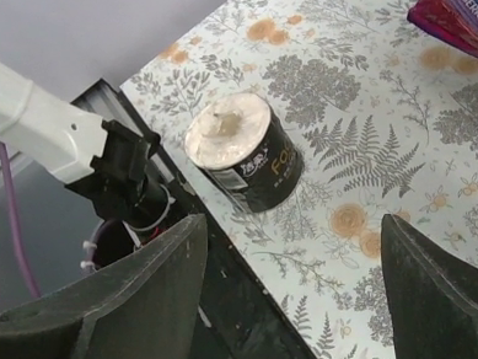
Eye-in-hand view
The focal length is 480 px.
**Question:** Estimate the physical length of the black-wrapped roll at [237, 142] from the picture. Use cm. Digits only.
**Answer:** 14

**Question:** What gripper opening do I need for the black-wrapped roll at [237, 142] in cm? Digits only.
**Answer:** 9

